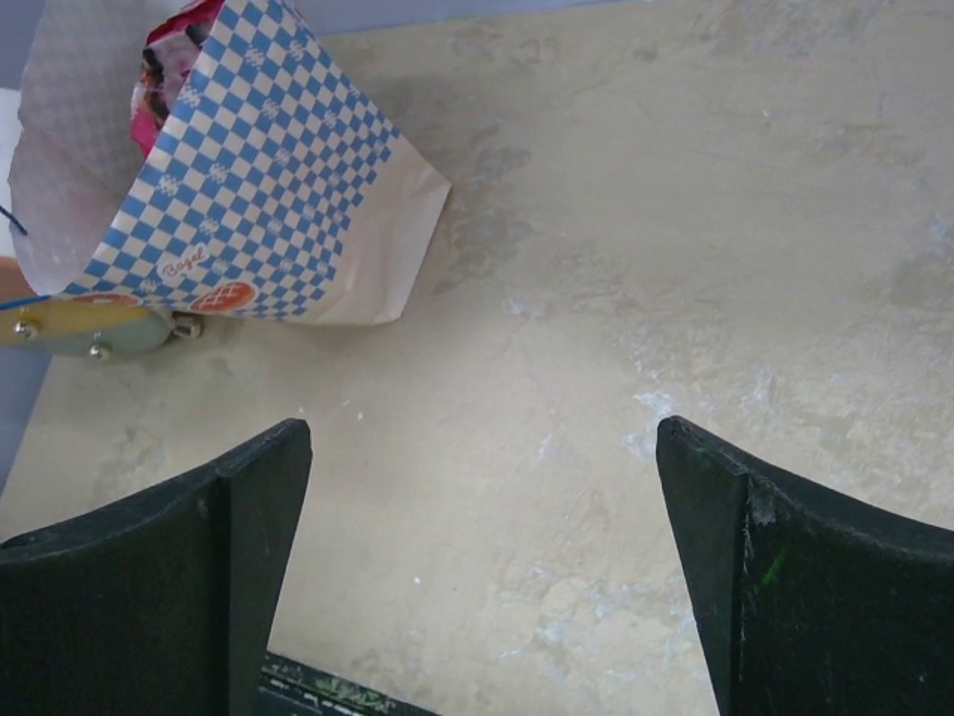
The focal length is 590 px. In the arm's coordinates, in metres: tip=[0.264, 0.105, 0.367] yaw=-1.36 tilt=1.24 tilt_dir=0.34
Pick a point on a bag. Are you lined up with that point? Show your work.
Bag: pixel (254, 208)
Spot straight below the gripper: (640, 518)
Error right in the image ≈ -0.235 m
Error up in the image ≈ 0.213 m
Image right, in the arm's axes = (cos(yaw), sin(yaw)) = (cos(-1.36), sin(-1.36)) = (0.209, -0.978)
Image up, in the arm's axes = (-sin(yaw), cos(yaw)) = (0.978, 0.209)
Move = error right × image right + error up × image up = -0.235 × (0.209, -0.978) + 0.213 × (0.978, 0.209) = (0.159, 0.274) m
Target = tip + move = (0.264, 0.105) + (0.159, 0.274) = (0.423, 0.379) m
Length of the move = √(0.159² + 0.274²) = 0.317 m
Lined up (within 0.02 m)? 0.317 ≥ 0.02, so no
